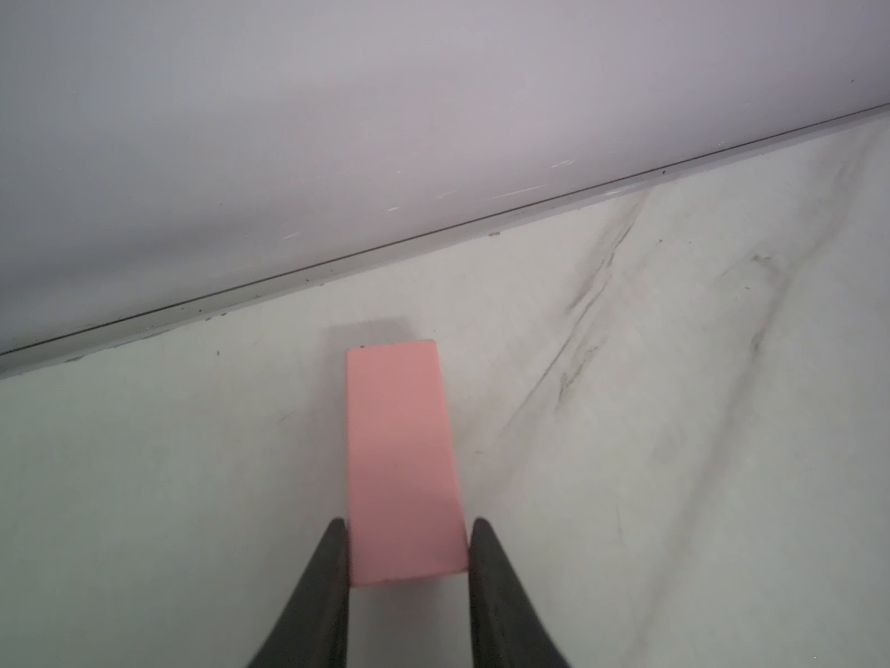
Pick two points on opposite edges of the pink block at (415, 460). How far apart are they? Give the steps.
Physical size ≈ 2.8 cm
Opposite edges: (347, 468), (453, 456)
Size in pixels = √((453 - 347)² + (468 - 456)²) = 107 px
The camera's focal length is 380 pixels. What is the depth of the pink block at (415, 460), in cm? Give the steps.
Depth = focal length × physical size / size in pixels = 380 × 2.8 / 107 = 9.9 cm
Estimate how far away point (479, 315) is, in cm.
14.7
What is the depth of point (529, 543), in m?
0.11
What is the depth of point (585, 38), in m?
0.14
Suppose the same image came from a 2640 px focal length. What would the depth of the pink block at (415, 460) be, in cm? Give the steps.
Depth = focal length × physical size / size in pixels = 2640 × 2.8 / 107 = 69.1 cm
